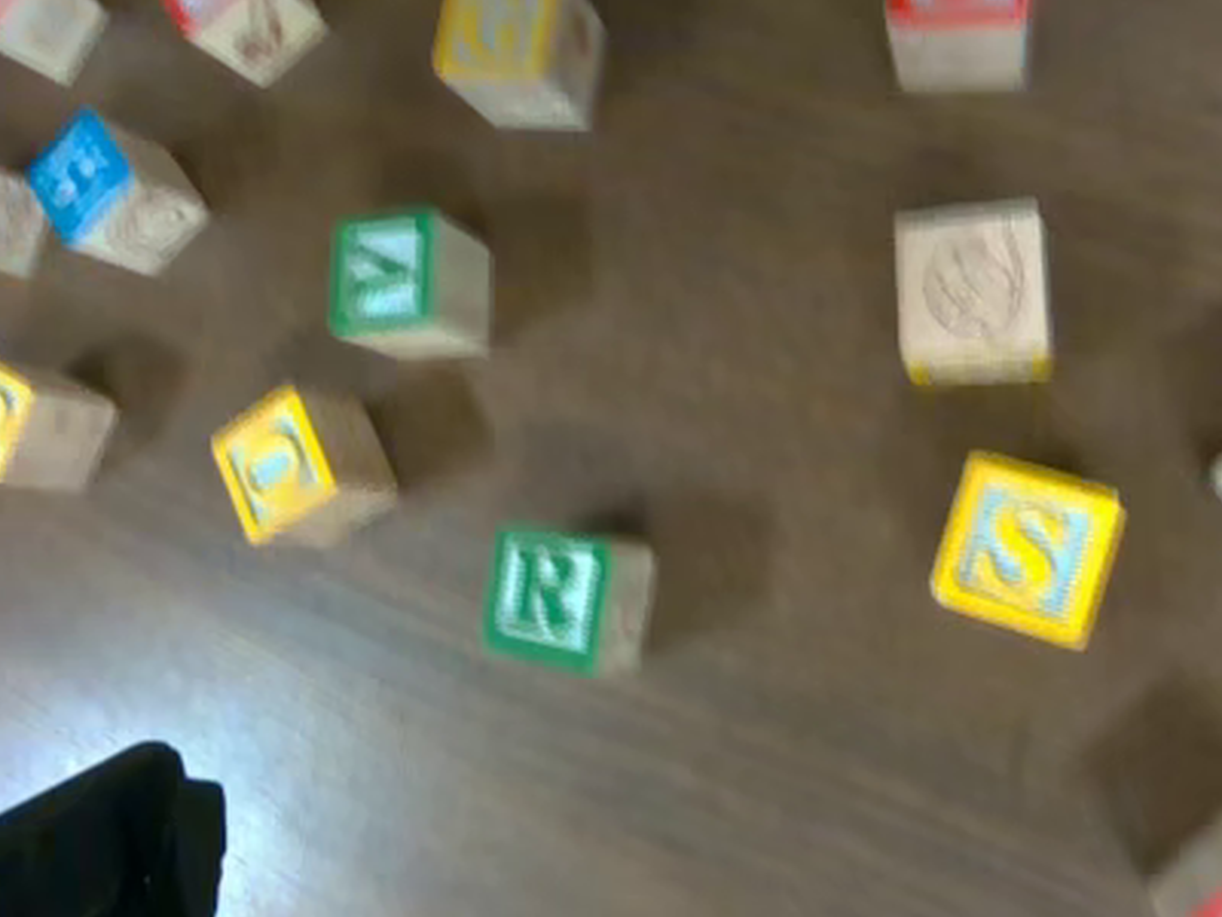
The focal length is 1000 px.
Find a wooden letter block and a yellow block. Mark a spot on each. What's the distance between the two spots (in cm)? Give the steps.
Wooden letter block: pixel (7, 1), depth ≈ 31.3 cm
Yellow block: pixel (1034, 521), depth ≈ 20.1 cm
Gap in the image plane ≈ 32.6 cm
Depth gap = 31.3 − 20.1 = 11.2 cm
Straight-line distance = √(gap in the image plane² + depth gap²) = √(32.6² + 11.2²) = 34.5 cm
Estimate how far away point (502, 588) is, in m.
0.234
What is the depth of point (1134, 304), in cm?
22.9
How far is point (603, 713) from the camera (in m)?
0.256
